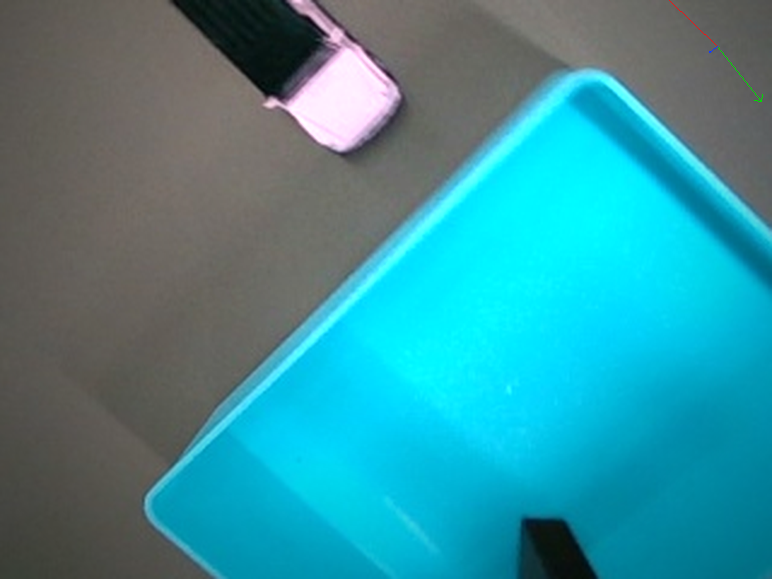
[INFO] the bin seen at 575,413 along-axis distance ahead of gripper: 31.8 cm
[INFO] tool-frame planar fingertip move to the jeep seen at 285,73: right 0.0 cm and up 8.5 cm
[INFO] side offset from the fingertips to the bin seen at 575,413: right 15.1 cm
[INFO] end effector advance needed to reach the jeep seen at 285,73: 27.2 cm
